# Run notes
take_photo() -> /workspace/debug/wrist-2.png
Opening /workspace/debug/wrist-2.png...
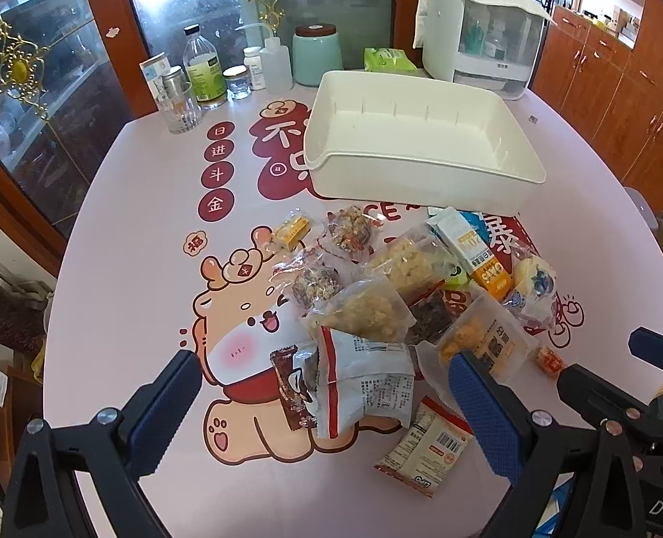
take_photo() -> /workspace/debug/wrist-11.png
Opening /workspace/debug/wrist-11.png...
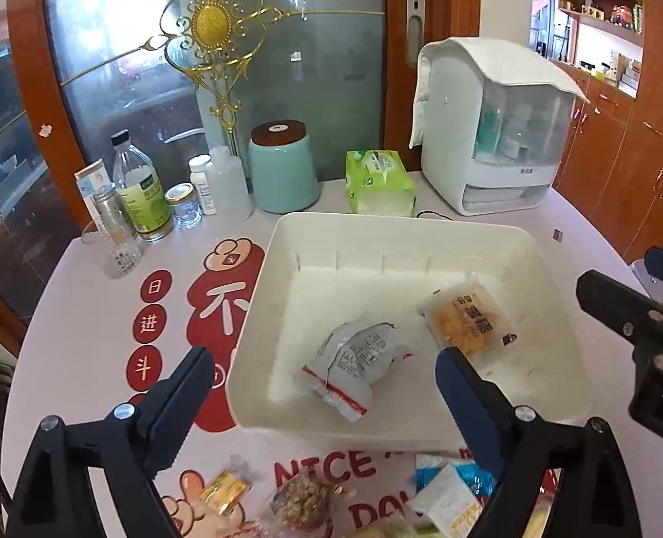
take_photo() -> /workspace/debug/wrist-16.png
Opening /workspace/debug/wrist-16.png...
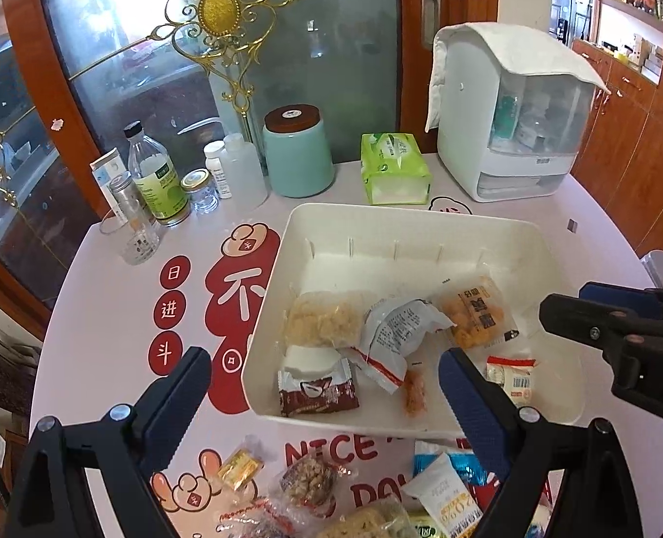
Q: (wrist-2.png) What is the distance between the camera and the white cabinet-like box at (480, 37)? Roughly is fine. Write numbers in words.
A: forty-three centimetres
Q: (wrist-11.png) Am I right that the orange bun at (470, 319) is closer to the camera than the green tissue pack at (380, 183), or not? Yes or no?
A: yes
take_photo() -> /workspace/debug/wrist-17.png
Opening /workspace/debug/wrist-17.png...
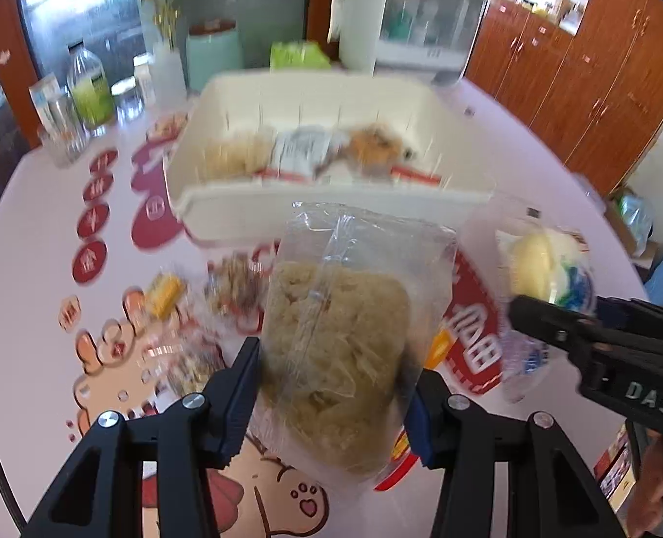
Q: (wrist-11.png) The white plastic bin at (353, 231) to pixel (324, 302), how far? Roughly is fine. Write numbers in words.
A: nine centimetres
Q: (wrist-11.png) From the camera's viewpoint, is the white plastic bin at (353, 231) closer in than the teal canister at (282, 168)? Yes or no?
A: yes
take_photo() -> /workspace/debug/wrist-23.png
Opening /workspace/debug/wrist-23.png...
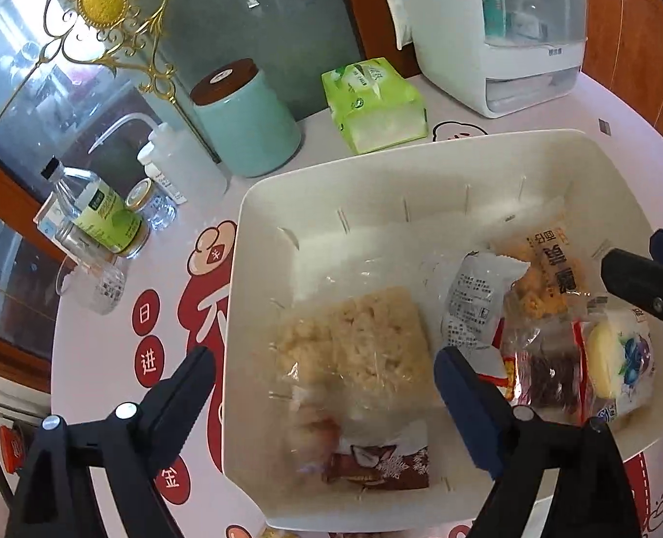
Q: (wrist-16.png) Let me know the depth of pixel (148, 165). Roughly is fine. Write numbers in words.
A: forty centimetres
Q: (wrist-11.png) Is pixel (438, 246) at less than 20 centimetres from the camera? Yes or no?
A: no
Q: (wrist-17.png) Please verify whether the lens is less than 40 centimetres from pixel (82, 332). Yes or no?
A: yes
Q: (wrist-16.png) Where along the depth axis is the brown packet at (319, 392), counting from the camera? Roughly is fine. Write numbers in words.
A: twenty-eight centimetres
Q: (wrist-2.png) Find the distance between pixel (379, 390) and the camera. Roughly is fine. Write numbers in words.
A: twenty-two centimetres
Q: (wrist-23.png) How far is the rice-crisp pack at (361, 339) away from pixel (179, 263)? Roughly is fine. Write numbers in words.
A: twenty-seven centimetres
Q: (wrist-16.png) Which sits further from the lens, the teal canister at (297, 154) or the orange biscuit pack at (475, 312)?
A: the teal canister
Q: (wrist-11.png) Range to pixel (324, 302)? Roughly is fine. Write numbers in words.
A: thirty-seven centimetres
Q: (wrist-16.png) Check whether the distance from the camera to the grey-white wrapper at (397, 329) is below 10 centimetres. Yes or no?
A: no
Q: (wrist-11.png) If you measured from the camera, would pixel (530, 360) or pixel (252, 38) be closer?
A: pixel (530, 360)
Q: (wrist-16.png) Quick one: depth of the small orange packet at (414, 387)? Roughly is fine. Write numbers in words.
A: twenty-nine centimetres
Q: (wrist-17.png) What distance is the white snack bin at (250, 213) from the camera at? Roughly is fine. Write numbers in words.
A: twenty-six centimetres
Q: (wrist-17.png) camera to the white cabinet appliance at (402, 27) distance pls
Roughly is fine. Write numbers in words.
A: forty-one centimetres
